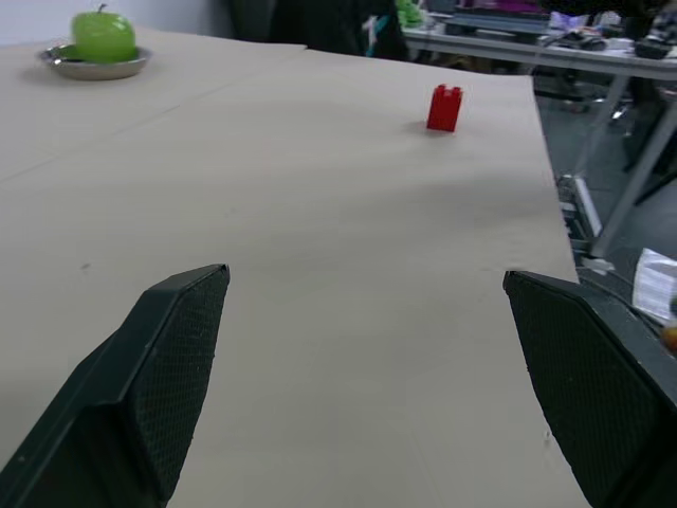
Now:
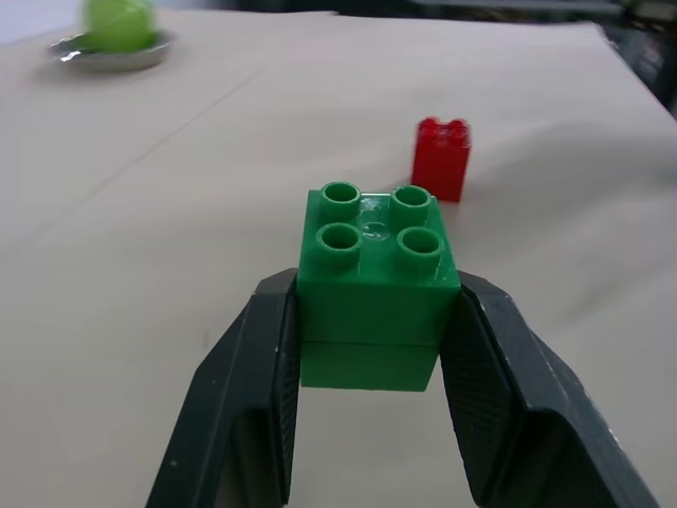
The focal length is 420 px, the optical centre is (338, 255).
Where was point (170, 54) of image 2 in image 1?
[145, 69]
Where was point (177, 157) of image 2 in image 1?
[125, 147]
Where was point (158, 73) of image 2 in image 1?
[131, 83]
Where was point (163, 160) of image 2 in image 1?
[113, 149]
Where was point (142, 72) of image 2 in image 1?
[117, 81]
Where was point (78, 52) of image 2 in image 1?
[65, 59]
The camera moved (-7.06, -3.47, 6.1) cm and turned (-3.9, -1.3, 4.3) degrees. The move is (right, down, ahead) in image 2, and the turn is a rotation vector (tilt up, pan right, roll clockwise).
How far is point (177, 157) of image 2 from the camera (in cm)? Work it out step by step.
Same point in image 1: (125, 147)
Lens distortion: small
Corrected for the turn = (125, 147) rotated by (3.9, 1.3, -4.3) degrees = (124, 134)
Shift in x = 124 − 177 = -53 px
Pixels from centre = 124 − 338 = -214 px
Depth = (focal length × move right − pixels from centre × move ahead) / shift = (420 × (-7.06) − (-214) × 6.1) / (-53) = (-2965.2 − (-1305.4)) / (-53) = -1659.8 / (-53) = 31.3 cm
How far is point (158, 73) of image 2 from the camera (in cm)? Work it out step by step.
Same point in image 1: (131, 83)
Lens distortion: small
Corrected for the turn = (131, 83) rotated by (3.9, 1.3, -4.3) degrees = (123, 67)
Shift in x = 123 − 158 = -35 px
Pixels from centre = 123 − 338 = -215 px
Depth = (focal length × move right − pixels from centre × move ahead) / shift = (420 × (-7.06) − (-215) × 6.1) / (-35) = (-2965.2 − (-1311.5)) / (-35) = -1653.7 / (-35) = 47.2 cm
